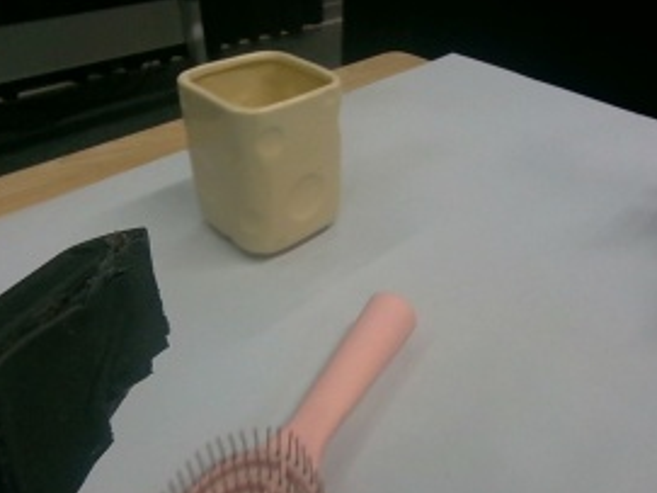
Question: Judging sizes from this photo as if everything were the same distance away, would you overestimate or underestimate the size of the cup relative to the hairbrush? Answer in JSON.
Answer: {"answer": "underestimate"}

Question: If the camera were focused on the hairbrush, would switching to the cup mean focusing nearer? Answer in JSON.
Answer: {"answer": "no"}

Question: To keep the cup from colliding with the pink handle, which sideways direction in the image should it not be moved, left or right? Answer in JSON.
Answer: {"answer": "right"}

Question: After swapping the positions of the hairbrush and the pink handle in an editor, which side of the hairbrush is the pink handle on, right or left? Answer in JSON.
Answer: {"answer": "left"}

